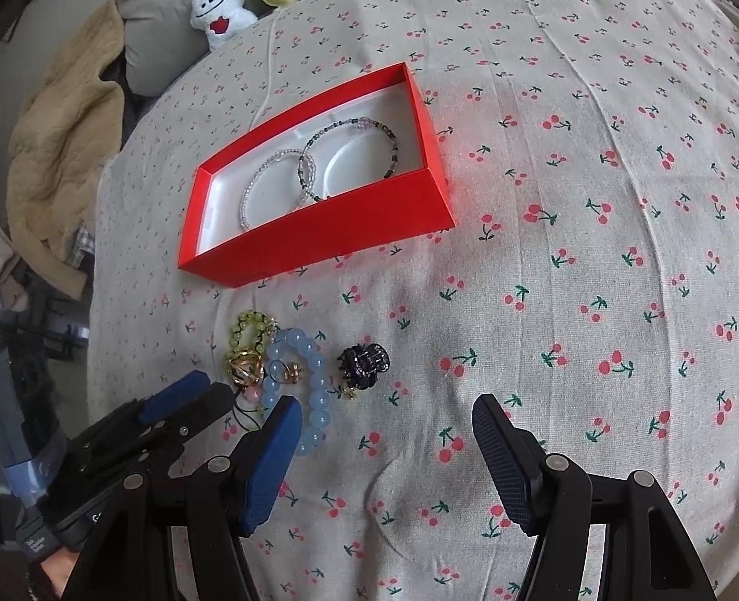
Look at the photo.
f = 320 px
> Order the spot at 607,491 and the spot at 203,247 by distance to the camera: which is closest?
spot at 607,491
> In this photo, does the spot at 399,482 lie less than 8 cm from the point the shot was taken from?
No.
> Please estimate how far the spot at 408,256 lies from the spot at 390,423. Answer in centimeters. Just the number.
9.2
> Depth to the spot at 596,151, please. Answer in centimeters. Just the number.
14.2
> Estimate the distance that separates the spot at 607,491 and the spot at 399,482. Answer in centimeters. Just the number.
11.0
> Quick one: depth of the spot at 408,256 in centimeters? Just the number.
17.9
